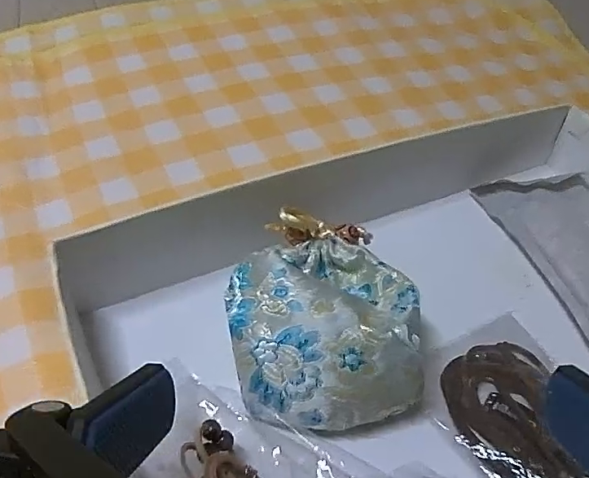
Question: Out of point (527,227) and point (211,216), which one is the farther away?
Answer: Point (527,227)

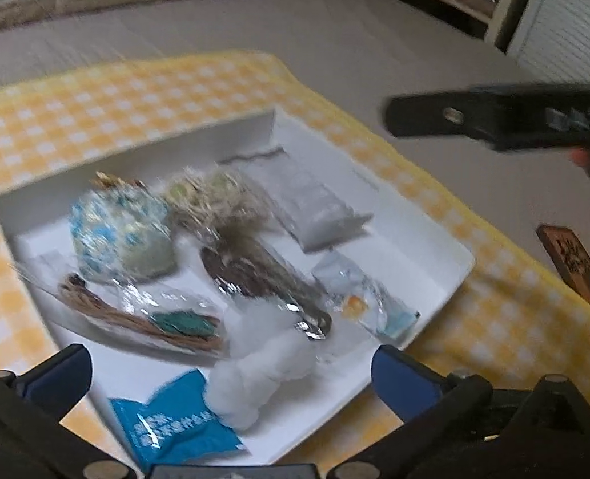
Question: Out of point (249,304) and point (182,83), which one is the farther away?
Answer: Point (182,83)

